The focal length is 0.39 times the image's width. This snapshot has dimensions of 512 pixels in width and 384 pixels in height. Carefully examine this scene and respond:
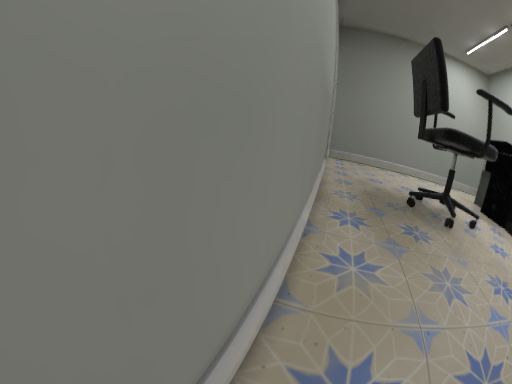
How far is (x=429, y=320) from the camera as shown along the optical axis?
0.803 ft

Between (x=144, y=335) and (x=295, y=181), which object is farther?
(x=295, y=181)

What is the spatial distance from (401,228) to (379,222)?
110mm

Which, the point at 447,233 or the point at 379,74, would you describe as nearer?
the point at 447,233

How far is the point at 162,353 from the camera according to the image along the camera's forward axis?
0.073 metres

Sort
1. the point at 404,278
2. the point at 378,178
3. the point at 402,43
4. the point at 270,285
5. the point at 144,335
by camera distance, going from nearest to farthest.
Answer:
the point at 144,335 < the point at 270,285 < the point at 404,278 < the point at 378,178 < the point at 402,43

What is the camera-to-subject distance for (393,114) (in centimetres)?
254.3

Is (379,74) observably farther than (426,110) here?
Yes

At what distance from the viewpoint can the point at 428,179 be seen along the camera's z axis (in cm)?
240.7

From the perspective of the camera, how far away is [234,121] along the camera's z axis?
0.337ft

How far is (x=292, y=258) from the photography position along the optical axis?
48.4 cm

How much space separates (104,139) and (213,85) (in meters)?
0.054

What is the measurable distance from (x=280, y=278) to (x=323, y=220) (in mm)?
426

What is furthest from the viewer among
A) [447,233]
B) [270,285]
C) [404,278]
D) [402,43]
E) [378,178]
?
[402,43]

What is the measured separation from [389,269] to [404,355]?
0.911ft

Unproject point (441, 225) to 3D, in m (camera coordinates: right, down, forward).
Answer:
(1.003, 0.181, 0.721)

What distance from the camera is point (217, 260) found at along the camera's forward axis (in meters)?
0.118

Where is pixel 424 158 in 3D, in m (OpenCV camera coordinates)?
(2.900, -0.577, 2.492)

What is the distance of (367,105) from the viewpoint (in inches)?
105.75

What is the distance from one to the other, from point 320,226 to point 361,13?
3.380 meters

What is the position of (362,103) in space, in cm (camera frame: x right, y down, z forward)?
(176.2, -146.4, 271.0)

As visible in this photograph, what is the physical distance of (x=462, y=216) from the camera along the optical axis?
2.867ft

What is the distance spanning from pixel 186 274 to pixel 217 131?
72 mm
